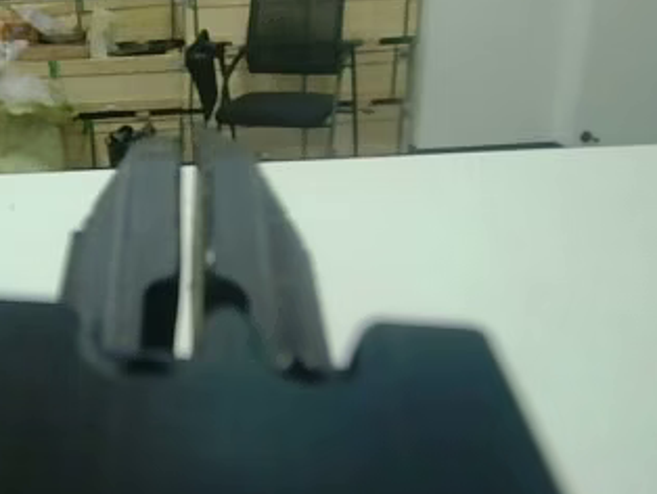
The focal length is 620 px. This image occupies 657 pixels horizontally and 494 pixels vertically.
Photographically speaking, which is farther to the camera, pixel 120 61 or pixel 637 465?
pixel 120 61

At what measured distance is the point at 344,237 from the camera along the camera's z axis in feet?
1.607

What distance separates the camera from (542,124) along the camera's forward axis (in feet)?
7.561

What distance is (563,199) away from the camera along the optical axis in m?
0.555

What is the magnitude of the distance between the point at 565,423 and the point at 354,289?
0.482 ft

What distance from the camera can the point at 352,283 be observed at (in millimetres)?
425

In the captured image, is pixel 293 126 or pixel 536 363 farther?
pixel 293 126

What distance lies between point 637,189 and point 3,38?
2.157 m

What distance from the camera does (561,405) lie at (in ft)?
1.057

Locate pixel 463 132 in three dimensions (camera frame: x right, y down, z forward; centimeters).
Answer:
(46.7, -40.8, 232.9)

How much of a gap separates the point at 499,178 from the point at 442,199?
7.4 centimetres

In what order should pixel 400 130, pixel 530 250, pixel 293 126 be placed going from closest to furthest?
pixel 530 250
pixel 293 126
pixel 400 130

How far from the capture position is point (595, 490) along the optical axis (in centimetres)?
27.5

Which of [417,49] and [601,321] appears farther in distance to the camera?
[417,49]

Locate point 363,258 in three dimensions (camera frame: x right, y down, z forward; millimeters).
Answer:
(23, 8, 460)

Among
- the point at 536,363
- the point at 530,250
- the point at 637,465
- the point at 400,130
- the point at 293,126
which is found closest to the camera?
the point at 637,465

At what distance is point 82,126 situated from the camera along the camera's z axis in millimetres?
2165

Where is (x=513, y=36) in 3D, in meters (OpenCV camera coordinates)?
(0.604, -0.704, 2.196)

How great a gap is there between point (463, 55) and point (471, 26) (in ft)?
0.323

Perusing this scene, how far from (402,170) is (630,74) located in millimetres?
1879

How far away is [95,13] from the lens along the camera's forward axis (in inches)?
87.34

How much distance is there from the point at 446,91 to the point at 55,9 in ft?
4.936

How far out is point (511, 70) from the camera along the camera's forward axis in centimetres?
223.8
